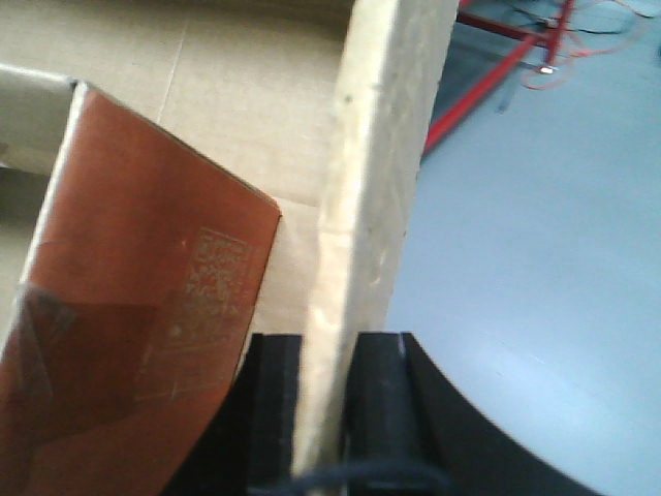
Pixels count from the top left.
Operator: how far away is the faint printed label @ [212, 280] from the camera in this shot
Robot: Looks like 22.3 cm.
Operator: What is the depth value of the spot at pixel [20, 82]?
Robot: Around 14.9 cm.
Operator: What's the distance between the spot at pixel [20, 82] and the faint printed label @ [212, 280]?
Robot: Around 10.6 cm.
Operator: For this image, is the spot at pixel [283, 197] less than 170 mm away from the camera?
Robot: no
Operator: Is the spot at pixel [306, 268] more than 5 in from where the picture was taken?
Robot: yes
